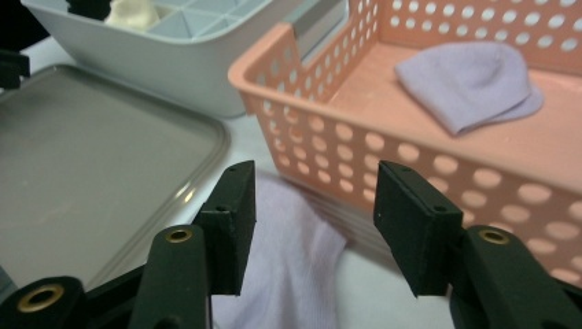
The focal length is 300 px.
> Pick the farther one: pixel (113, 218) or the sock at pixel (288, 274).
pixel (113, 218)
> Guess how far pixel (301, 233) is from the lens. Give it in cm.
approximately 18.5 cm
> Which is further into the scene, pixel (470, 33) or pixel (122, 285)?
pixel (470, 33)
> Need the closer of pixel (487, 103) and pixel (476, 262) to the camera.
pixel (476, 262)
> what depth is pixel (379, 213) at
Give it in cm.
approximately 9.8 cm
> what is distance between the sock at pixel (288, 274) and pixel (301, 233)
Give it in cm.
approximately 2.6 cm
